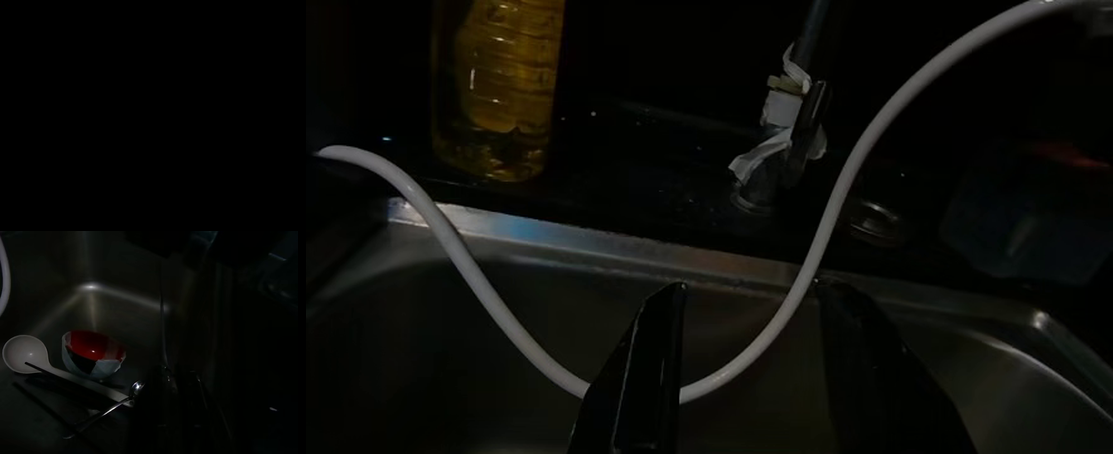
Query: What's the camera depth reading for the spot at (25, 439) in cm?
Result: 21.3 cm
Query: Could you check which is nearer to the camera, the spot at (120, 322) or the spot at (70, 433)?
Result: the spot at (70, 433)
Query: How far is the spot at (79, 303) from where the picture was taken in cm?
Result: 40.5 cm
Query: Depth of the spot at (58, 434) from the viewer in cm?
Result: 19.7 cm
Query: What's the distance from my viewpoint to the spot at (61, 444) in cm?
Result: 19.1 cm
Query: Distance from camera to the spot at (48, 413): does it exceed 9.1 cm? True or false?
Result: true
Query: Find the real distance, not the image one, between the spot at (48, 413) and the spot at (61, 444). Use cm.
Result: 3.8 cm
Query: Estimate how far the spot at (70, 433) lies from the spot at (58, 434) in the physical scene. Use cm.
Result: 1.1 cm
